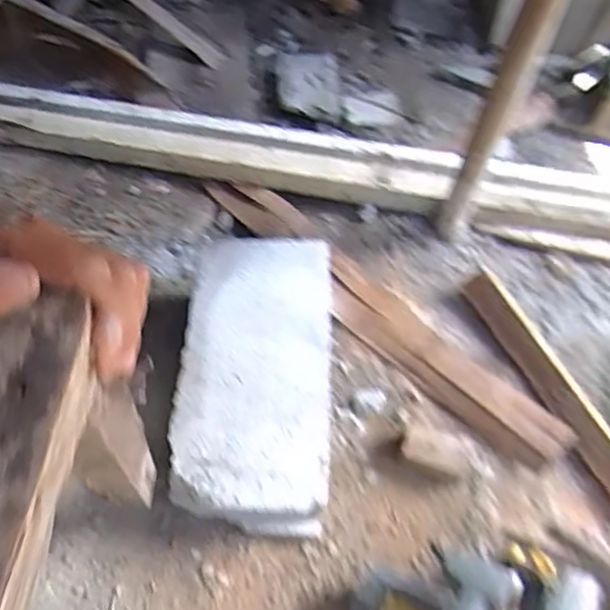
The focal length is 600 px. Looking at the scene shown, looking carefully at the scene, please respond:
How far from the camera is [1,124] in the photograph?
3.503ft

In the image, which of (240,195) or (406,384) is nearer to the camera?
(406,384)

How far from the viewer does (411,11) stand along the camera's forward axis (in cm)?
139.4

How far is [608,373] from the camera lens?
36.68 inches

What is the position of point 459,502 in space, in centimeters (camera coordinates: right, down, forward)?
(20.1, 26.4, 82.4)

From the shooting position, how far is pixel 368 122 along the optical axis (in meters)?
1.185

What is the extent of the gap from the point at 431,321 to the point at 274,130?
457mm

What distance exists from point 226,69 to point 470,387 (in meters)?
0.828

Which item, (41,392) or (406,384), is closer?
(41,392)

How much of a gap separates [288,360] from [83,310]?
1.837ft

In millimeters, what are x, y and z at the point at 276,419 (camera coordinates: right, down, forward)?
(-38, 143, 744)

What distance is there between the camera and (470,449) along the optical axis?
0.823m

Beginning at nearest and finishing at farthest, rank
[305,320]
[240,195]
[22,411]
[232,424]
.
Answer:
1. [22,411]
2. [232,424]
3. [305,320]
4. [240,195]

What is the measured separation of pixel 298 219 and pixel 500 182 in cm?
35.2

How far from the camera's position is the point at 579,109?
4.004 ft

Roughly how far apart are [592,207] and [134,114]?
0.821 m

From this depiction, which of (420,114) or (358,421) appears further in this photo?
(420,114)

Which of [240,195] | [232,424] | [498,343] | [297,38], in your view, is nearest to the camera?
[232,424]

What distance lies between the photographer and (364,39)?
4.442ft

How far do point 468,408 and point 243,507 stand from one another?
36.1cm

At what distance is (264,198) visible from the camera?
105.6 cm

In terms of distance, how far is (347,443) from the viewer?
2.824 ft

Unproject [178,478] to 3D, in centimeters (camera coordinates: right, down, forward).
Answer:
(-15.2, 20.6, 69.5)
